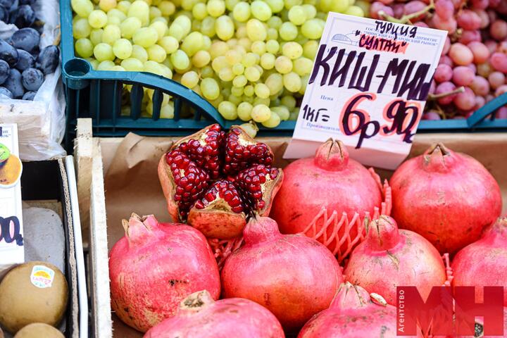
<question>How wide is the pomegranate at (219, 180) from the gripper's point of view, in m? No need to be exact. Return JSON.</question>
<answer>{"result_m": 0.10}</answer>
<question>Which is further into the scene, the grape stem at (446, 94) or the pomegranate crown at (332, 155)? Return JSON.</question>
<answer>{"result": "grape stem"}</answer>
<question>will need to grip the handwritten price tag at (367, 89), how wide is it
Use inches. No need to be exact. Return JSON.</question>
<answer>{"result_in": 4}</answer>
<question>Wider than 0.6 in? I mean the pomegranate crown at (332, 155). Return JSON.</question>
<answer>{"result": true}</answer>
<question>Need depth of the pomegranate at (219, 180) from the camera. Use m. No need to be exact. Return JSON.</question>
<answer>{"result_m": 0.72}</answer>
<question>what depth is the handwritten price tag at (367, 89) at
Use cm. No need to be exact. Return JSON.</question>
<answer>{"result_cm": 79}</answer>
